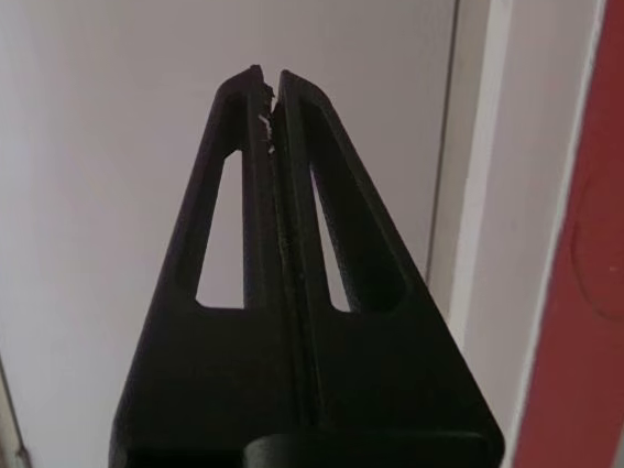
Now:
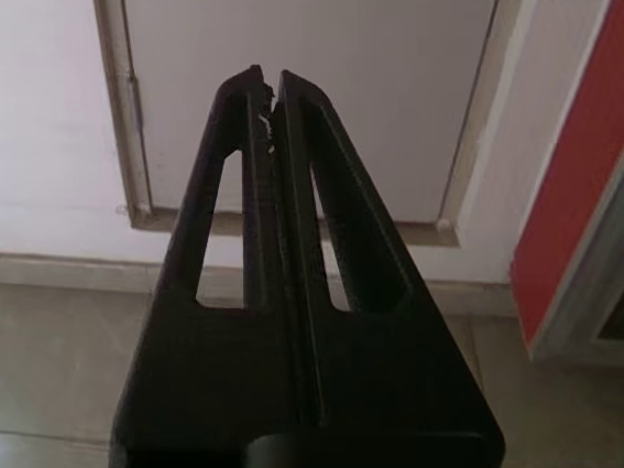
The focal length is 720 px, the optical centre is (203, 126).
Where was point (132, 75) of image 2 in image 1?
[20, 445]
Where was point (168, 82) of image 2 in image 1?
[65, 446]
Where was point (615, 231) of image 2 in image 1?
out of view
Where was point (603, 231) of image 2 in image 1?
out of view
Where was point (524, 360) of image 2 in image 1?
out of view
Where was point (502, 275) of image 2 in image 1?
out of view
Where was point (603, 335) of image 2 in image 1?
out of view
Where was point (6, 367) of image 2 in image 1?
out of view
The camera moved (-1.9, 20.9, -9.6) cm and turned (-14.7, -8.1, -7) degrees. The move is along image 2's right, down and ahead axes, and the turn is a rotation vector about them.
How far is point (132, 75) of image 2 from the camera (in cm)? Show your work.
In image 1: (20, 445)
Lens distortion: small
Without the rotation = (20, 445) rotated by (14.7, 8.1, 7) degrees = (111, 222)
Parallax in y = 222 - 75 = 147 px
Pixels from centre = 222 - 126 = 96 px
Depth = (focal length × move down - pixels from centre × move ahead) / parallax = (720 × 20.9 - 96 × (-9.6)) / 147 = (15048 - (-921.6)) / 147 = 15969.6 / 147 = 108.6 cm
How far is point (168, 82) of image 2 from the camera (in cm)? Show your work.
In image 1: (65, 446)
Lens distortion: small
Without the rotation = (65, 446) rotated by (14.7, 8.1, 7) degrees = (151, 229)
Parallax in y = 229 - 82 = 147 px
Pixels from centre = 229 - 126 = 103 px
Depth = (focal length × move down - pixels from centre × move ahead) / parallax = (720 × 20.9 - 103 × (-9.6)) / 147 = (15048 - (-988.8)) / 147 = 16036.8 / 147 = 109.1 cm
